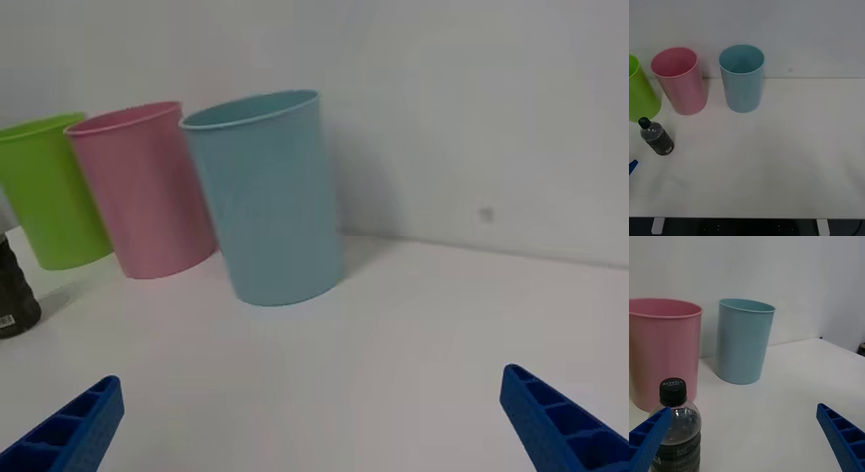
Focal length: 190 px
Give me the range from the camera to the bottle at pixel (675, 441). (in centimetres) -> 22.7
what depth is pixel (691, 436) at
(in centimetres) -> 23.9
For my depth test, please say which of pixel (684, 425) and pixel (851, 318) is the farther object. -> pixel (851, 318)
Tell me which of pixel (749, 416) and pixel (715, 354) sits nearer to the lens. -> pixel (749, 416)
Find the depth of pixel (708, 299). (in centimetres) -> 59.7
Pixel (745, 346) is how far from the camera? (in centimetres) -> 51.6
